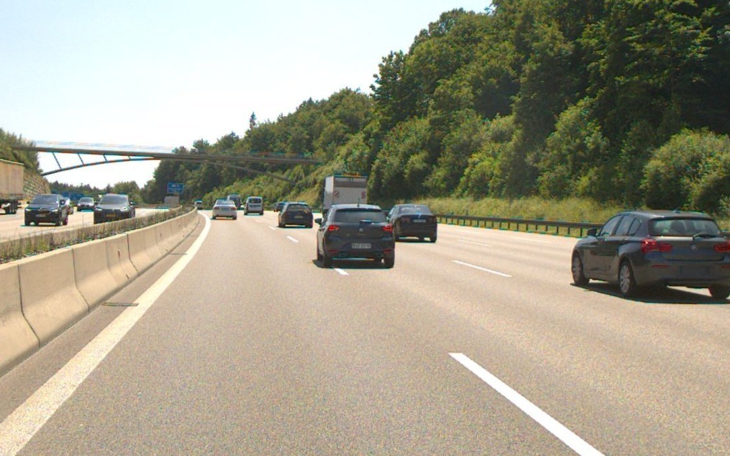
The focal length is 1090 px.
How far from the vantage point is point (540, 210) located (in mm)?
76678

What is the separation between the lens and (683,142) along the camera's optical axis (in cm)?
6174

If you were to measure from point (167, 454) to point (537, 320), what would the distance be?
8.75 meters

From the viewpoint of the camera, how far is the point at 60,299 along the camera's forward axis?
12655 mm

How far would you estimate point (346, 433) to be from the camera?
7.22 m

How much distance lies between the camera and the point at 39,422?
7.30 meters

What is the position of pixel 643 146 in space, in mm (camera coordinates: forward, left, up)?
(66101, -16578, 4646)

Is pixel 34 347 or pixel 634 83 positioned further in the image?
pixel 634 83

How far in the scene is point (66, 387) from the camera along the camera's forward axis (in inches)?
341

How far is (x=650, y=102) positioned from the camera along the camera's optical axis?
227ft

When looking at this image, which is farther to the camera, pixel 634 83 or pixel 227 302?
pixel 634 83

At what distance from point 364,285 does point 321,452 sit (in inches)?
529

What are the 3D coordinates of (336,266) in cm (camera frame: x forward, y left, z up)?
(2542, 67, -87)

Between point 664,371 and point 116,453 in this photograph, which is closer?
point 116,453

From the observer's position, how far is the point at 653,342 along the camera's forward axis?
41.3 ft

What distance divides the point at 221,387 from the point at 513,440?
2798 millimetres

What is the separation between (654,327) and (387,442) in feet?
26.1

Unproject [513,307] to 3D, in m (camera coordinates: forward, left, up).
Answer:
(16.22, -2.17, -1.12)

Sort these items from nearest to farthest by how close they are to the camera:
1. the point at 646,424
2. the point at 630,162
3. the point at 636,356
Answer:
the point at 646,424 < the point at 636,356 < the point at 630,162

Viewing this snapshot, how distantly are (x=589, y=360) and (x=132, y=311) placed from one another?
21.3 feet

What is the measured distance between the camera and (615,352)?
11583 millimetres

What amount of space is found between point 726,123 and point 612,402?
6498cm

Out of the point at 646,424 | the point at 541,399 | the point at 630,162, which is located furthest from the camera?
the point at 630,162
